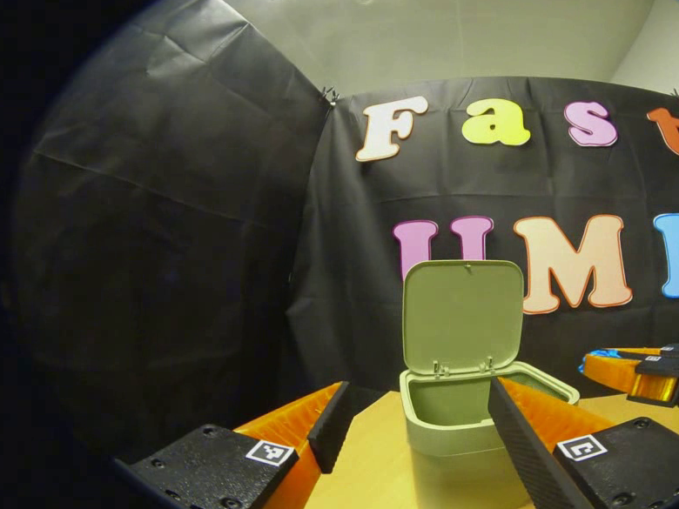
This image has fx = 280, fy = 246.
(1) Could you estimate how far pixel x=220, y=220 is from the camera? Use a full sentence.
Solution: Pixel x=220, y=220 sits 62.7cm from the camera.
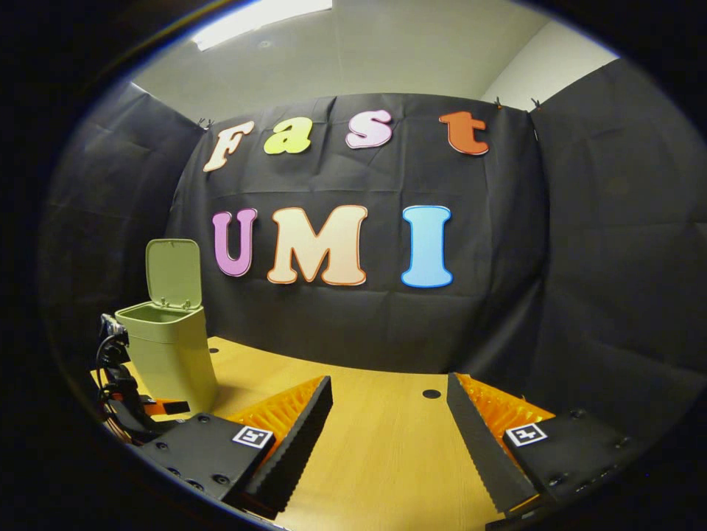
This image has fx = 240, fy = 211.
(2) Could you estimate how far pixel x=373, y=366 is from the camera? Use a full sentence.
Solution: Pixel x=373, y=366 sits 75.4cm from the camera.
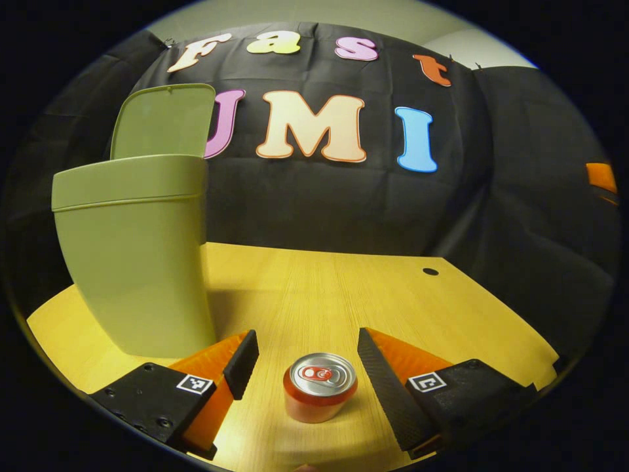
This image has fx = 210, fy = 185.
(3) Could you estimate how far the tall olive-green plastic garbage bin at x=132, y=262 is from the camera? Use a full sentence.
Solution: The tall olive-green plastic garbage bin at x=132, y=262 sits 15.6cm from the camera.
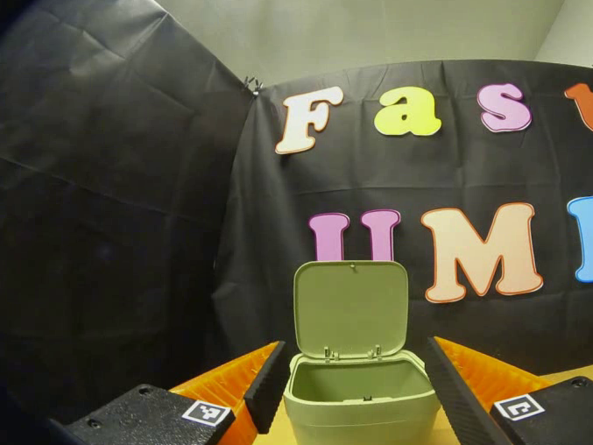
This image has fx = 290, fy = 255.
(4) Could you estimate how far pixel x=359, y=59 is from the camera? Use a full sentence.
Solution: Pixel x=359, y=59 sits 211.7cm from the camera.
